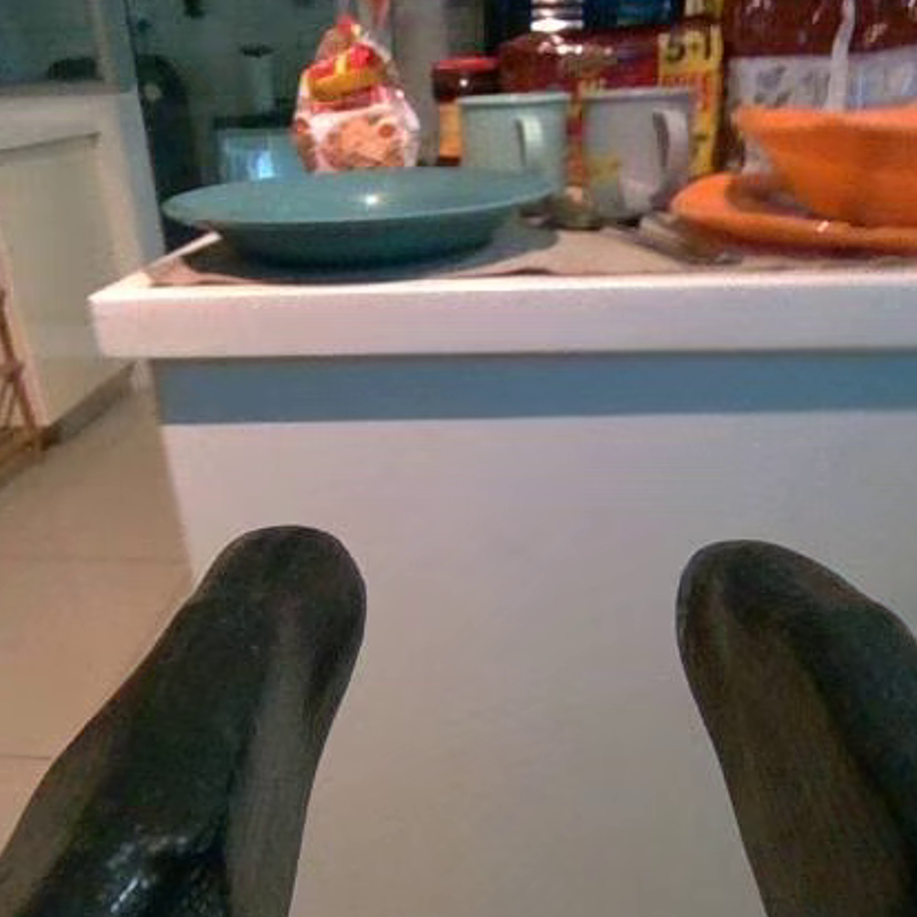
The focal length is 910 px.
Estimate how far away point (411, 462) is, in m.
0.505
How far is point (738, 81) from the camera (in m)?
0.711
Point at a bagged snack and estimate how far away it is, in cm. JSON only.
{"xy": [354, 121], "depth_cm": 74.9}
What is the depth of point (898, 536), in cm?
50.0
